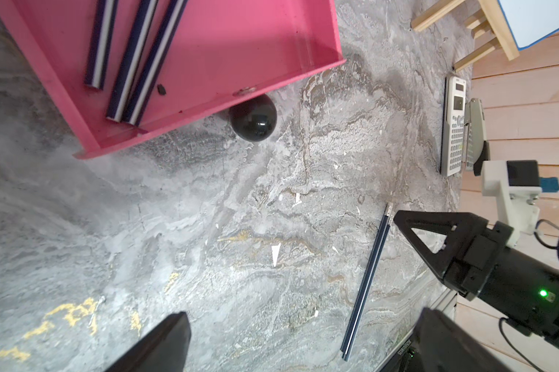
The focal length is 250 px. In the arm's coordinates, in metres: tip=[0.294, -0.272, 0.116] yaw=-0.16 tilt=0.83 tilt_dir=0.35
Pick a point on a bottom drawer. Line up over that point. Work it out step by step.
Bottom drawer: pixel (225, 33)
Spot straight below the gripper: (201, 248)
Error right in the picture ≈ 0.015 m
Error up in the picture ≈ 0.131 m
Picture right, in the arm's axes = (cos(yaw), sin(yaw)) = (cos(-0.16), sin(-0.16)) = (0.987, -0.159)
Picture up, in the arm's axes = (-sin(yaw), cos(yaw)) = (0.159, 0.987)
Move = error right × picture right + error up × picture up = 0.015 × (0.987, -0.159) + 0.131 × (0.159, 0.987) = (0.036, 0.127) m
Goal = tip + move = (0.294, -0.272) + (0.036, 0.127) = (0.330, -0.145) m
Distance to move = √(0.036² + 0.127²) = 0.132 m
Lined up already (within 0.02 m)? 0.132 ≥ 0.02, so no
